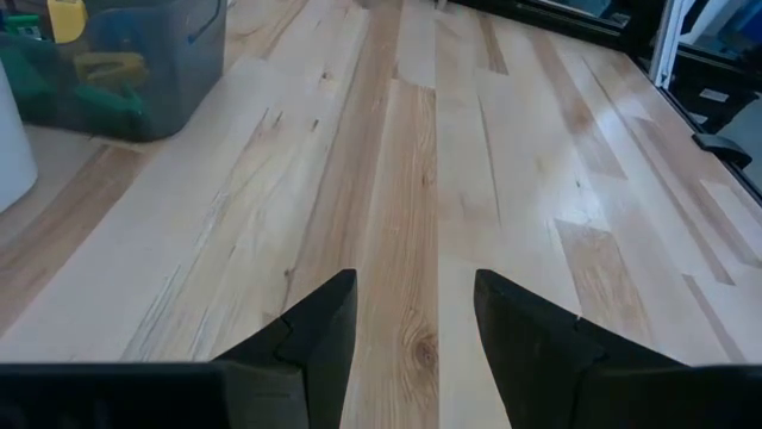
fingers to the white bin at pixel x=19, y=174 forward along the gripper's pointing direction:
8 cm.
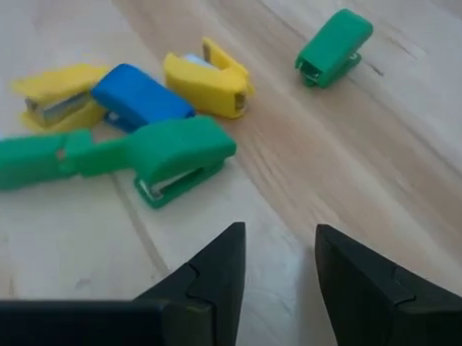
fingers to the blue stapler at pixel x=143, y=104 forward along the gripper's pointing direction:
3 cm.
